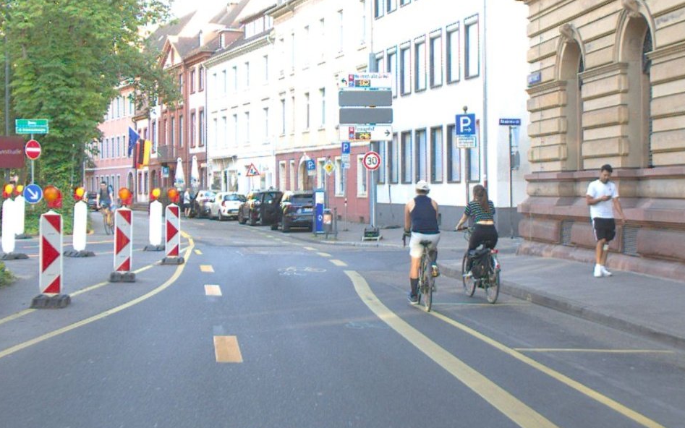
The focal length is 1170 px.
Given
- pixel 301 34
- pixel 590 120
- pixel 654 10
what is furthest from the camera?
pixel 301 34

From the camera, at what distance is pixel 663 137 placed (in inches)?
756

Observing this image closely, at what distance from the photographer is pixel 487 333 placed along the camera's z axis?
13043 millimetres

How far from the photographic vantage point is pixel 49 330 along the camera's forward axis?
12.2 m

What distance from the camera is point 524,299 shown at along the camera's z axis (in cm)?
1759

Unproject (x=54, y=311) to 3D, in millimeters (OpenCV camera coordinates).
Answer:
(-3682, 1194, 14870)

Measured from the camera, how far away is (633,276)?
18.4m

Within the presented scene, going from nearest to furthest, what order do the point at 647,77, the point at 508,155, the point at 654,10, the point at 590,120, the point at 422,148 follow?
1. the point at 654,10
2. the point at 647,77
3. the point at 590,120
4. the point at 508,155
5. the point at 422,148

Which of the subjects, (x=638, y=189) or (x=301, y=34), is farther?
(x=301, y=34)

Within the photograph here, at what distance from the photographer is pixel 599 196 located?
64.1ft

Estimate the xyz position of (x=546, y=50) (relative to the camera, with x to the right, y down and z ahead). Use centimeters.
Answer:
(441, -337, 2533)

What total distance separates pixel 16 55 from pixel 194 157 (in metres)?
28.8

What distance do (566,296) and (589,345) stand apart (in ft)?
15.3

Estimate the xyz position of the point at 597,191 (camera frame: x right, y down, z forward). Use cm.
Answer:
(426, -35, 1965)

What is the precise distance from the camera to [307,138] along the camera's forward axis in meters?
62.2

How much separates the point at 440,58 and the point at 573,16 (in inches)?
789

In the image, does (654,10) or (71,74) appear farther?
(71,74)

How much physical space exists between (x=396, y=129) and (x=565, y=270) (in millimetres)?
28697

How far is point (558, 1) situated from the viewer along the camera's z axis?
2452cm

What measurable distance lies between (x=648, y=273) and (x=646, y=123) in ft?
11.2

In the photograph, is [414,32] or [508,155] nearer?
[508,155]

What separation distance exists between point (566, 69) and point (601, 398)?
16292 mm

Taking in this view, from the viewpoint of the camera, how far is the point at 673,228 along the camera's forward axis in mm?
18684
